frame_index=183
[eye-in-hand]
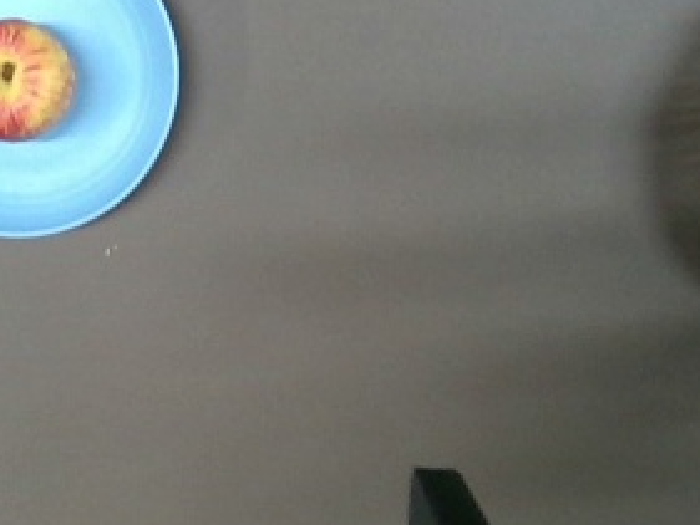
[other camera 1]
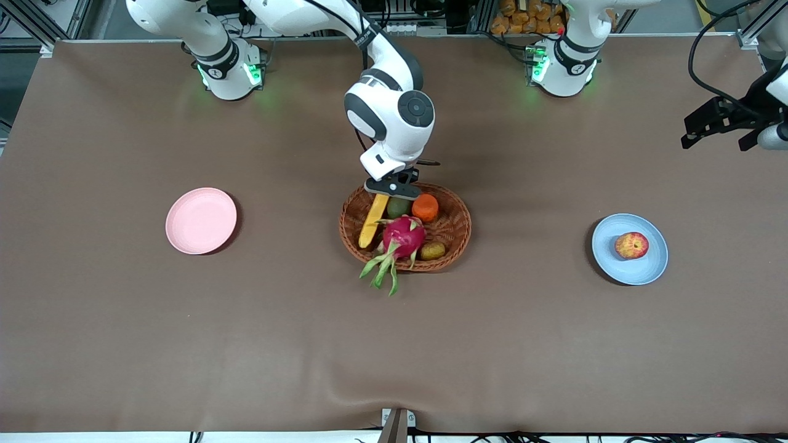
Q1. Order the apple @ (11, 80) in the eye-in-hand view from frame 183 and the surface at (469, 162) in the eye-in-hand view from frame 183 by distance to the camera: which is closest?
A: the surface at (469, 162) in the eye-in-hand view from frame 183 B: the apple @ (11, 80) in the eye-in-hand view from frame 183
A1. B

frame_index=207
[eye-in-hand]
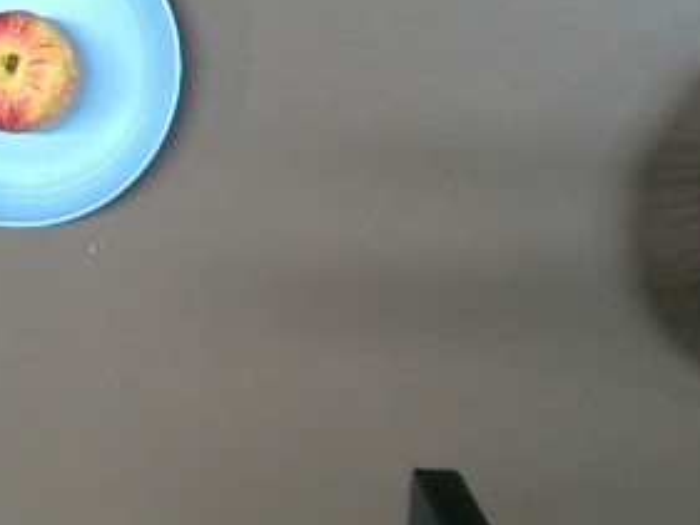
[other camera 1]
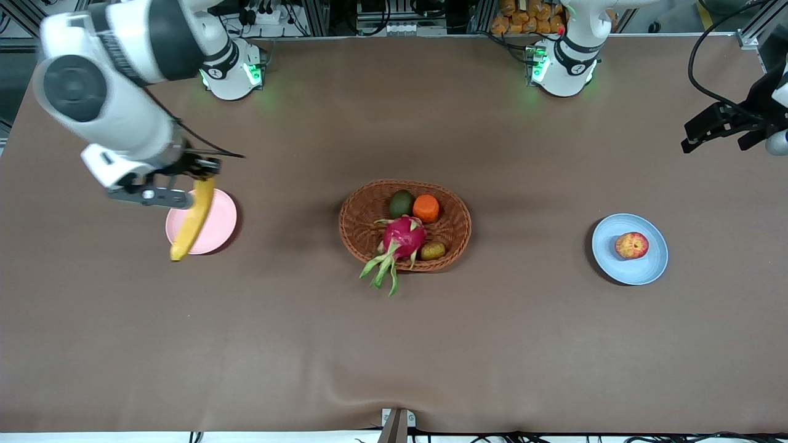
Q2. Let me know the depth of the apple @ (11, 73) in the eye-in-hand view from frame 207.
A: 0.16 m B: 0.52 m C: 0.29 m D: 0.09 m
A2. B

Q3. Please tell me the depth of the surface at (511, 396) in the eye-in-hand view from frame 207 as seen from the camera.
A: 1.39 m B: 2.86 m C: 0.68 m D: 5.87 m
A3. C

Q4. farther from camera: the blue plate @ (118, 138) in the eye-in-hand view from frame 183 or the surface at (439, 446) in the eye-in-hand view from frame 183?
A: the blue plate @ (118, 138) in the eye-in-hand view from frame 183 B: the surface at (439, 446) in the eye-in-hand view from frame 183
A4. B

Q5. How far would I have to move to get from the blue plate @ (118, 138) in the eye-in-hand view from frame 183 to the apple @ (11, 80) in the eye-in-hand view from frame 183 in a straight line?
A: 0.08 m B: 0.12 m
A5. A

